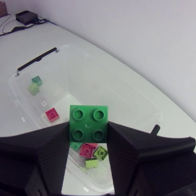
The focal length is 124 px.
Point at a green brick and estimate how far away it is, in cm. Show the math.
Location: (88, 123)
Edges: (88, 105), (88, 142)
Span in pixels = 142 - 105 = 37 px
True span ~ 3.0 cm
Distance from the camera = focal length * true span / span in pixels = 124 * 3.0 / 37 = 10.1 cm
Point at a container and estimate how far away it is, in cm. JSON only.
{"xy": [100, 76], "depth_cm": 27.7}
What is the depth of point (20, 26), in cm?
72.6
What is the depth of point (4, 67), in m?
0.476
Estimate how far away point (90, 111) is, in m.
0.096
